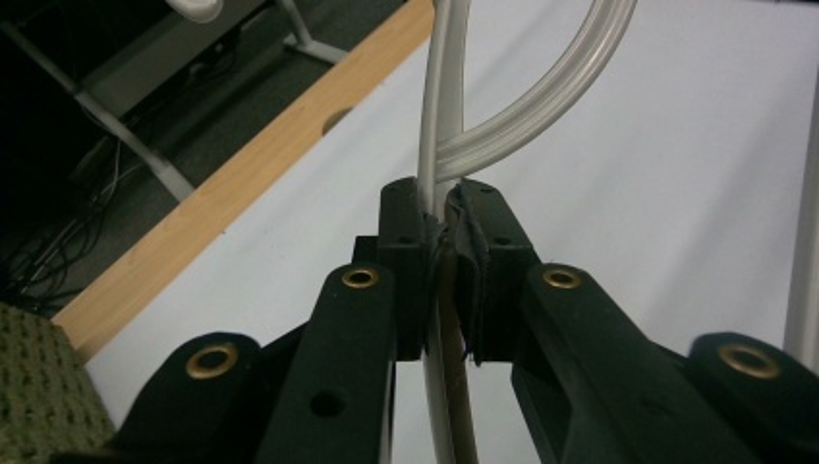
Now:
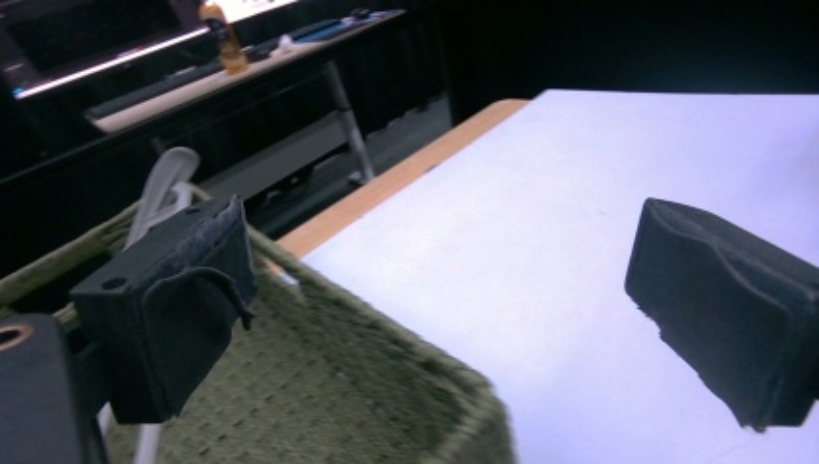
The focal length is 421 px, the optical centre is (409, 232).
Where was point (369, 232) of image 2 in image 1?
[235, 264]
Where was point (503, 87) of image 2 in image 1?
out of view
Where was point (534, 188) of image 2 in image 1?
hidden
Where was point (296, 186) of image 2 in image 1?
[222, 56]
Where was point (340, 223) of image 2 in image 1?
[208, 224]
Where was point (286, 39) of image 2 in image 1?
out of view
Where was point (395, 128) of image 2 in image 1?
out of view
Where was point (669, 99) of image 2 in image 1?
out of view
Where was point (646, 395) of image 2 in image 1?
out of view
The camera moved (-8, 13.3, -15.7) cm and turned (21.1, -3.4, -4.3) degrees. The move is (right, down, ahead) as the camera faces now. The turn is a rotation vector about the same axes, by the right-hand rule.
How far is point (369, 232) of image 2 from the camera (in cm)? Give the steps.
Match in image 1: (235, 264)
Lens distortion: small
Corrected for the turn = (235, 264) rotated by (-21.1, 3.4, 4.3) degrees = (241, 415)
Disparity in y = 415 - 232 = 183 px
Pixels from centre = 415 - 232 = 183 px
Depth = (focal length · move down - pixels from centre · move ahead) / disparity = (421 · 13.3 - 183 · (-15.7)) / 183 = (5599.3 - (-2873.1)) / 183 = 8472.4 / 183 = 46.3 cm
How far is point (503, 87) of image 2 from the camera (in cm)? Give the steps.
Match in image 1: out of view, so can't triangulate
Depth ≈ 121.6 cm
